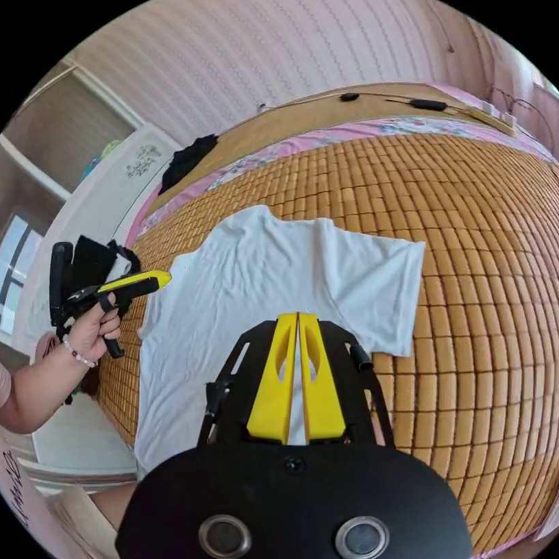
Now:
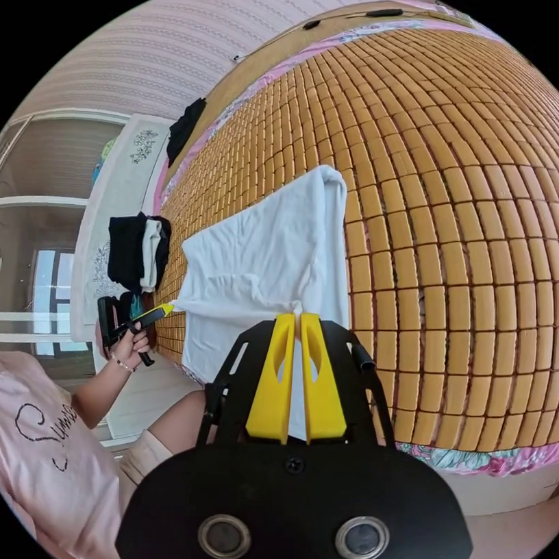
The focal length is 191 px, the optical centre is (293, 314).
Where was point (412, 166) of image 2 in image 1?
[454, 357]
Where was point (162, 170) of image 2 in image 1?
[150, 196]
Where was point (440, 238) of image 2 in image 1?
[456, 439]
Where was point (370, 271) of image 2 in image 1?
hidden
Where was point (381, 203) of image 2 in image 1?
[415, 396]
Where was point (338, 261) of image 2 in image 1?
hidden
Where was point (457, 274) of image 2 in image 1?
[459, 468]
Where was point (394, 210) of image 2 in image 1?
[425, 407]
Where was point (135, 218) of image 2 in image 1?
[104, 250]
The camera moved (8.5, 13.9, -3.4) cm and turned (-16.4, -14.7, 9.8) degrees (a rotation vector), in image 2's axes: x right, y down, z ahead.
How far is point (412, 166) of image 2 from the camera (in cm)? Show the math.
Same point in image 1: (454, 357)
Lens distortion: too large to triangulate
Estimated depth ≈ 15.1 cm
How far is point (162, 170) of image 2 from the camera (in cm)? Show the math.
Same point in image 1: (150, 196)
Lens distortion: too large to triangulate
Estimated depth ≈ 104.6 cm
